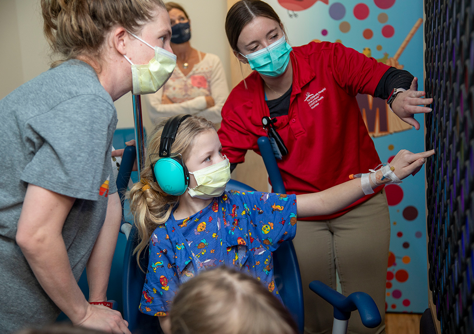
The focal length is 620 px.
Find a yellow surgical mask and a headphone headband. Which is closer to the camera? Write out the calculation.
Yellow surgical mask: pixel (152, 70), depth ≈ 130.5 cm
Headphone headband: pixel (170, 133), depth ≈ 149.9 cm
Compare the depths: 130.5 < 149.9
Closer to the camera: yellow surgical mask
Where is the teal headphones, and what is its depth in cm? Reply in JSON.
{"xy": [171, 164], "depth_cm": 142.1}
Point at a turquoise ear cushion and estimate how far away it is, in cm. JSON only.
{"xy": [170, 176], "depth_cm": 142.7}
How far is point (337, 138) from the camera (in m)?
1.675
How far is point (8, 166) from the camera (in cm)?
115.3
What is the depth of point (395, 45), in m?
2.231
